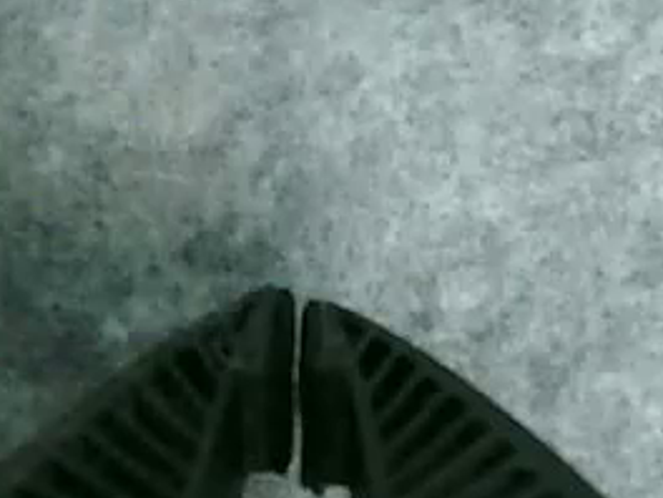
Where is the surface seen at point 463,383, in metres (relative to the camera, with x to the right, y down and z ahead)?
(0.013, 0.013, 0.110)

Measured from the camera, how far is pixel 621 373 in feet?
0.432

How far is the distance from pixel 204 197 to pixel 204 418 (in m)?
0.033

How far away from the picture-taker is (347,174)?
133 millimetres

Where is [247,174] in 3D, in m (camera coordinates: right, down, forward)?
(-0.010, -0.009, 0.134)

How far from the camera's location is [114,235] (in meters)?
0.135

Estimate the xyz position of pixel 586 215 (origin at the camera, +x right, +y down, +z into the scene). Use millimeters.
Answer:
(30, -4, 131)

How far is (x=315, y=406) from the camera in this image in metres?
0.117

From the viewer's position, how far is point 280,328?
126mm

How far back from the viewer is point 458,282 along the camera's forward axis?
13.2cm

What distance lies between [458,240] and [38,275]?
49 mm

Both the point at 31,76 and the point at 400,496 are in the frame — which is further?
the point at 31,76

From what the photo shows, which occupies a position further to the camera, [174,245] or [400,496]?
[174,245]

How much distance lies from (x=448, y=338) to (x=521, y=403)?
0.011 m

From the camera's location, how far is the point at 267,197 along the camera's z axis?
133 millimetres

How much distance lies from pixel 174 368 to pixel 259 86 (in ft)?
0.122

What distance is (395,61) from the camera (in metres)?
0.132

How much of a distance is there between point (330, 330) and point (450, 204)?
0.077ft

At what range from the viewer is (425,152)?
0.132 m

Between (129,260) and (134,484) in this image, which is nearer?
(134,484)
